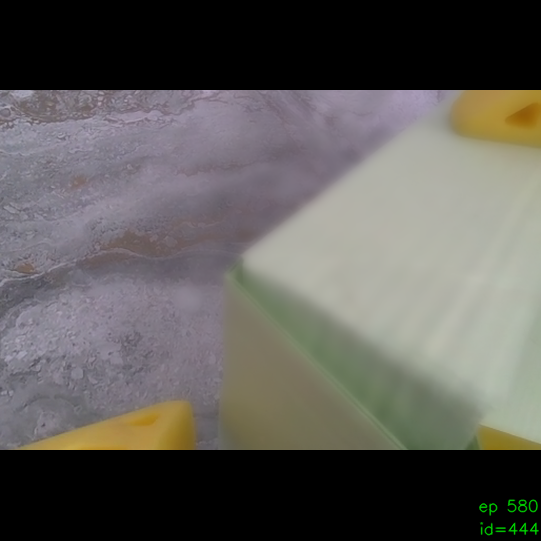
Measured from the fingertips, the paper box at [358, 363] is 1.8 inches away.
